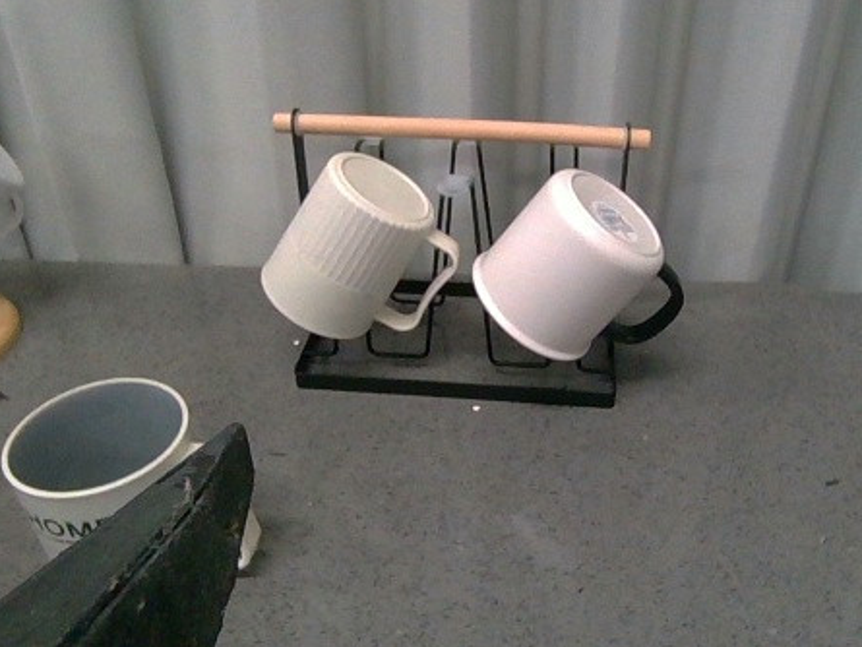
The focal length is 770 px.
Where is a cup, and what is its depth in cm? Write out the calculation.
Position in the image: (345, 250)
Edges: (316, 334), (413, 182)
Span in the image = sqrt((413 - 316)^2 + (334 - 182)^2) = 180 px
True span: about 11.6 cm
Depth = focal length * true span / span in the image = 770 * 11.6 / 180 = 49.6 cm
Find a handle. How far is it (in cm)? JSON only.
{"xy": [626, 334], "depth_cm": 51.8}
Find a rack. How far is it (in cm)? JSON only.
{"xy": [475, 363], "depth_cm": 57.3}
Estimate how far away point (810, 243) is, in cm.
71.7
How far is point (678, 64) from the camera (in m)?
0.646
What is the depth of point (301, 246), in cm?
47.9
